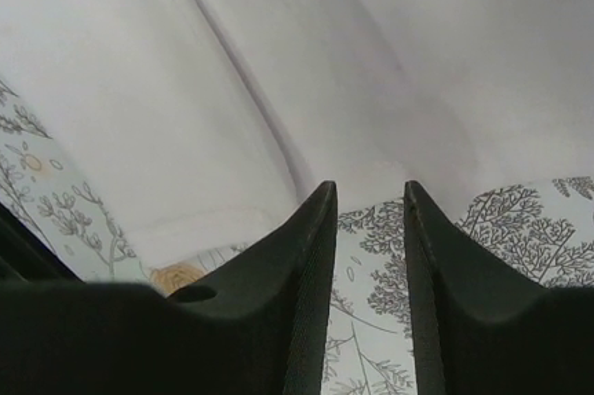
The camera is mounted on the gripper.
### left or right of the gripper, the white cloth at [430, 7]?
right

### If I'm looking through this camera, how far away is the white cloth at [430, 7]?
16.9 cm

